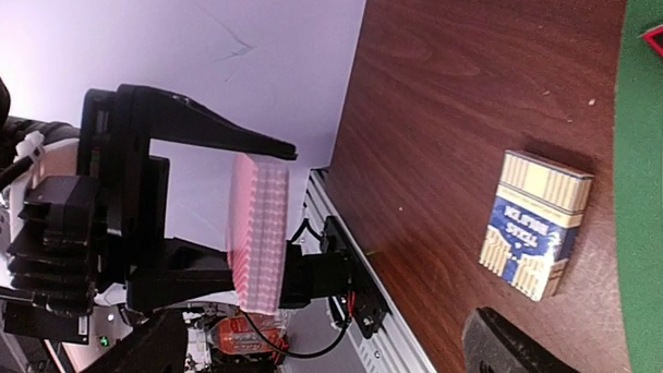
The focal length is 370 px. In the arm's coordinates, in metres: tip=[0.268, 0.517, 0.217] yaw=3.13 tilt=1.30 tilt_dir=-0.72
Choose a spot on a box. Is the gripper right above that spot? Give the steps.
Box: pixel (540, 194)
Where the gripper would land: (633, 254)
Error right in the picture ≈ -0.057 m
Error up in the picture ≈ 0.045 m
Picture right, in the arm's axes = (cos(yaw), sin(yaw)) = (cos(3.13), sin(3.13)) = (-1.000, 0.012)
Picture up, in the arm's axes = (-sin(yaw), cos(yaw)) = (-0.012, -1.000)
Move = error right * picture right + error up * picture up = -0.057 * (-1.000, 0.012) + 0.045 * (-0.012, -1.000) = (0.056, -0.046) m
New position = tip + move = (0.268, 0.517) + (0.056, -0.046) = (0.324, 0.471) m
Distance to move = sqrt(0.056^2 + (-0.046)^2) = 0.072 m
Lined up (within 0.02 m)? 0.072 >= 0.02, so no
